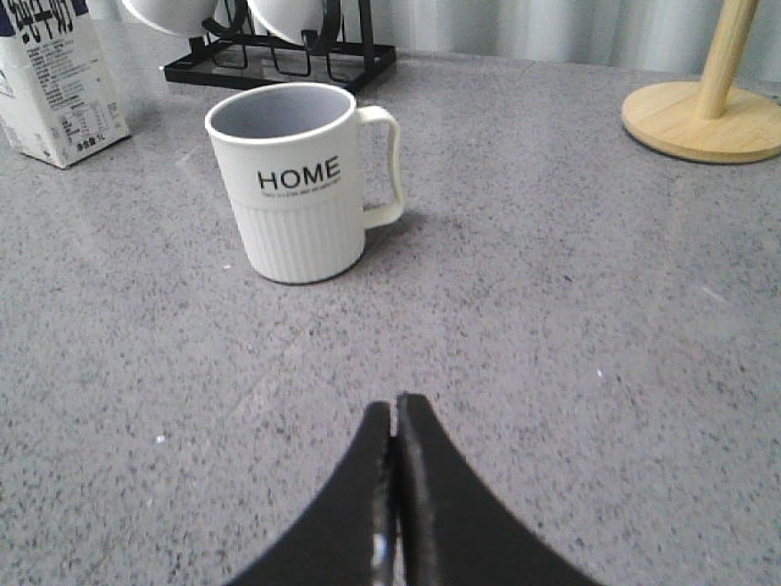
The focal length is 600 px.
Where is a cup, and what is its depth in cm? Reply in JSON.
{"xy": [286, 159], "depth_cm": 29.1}
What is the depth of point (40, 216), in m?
0.45
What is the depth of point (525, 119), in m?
0.52
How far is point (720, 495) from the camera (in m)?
0.23
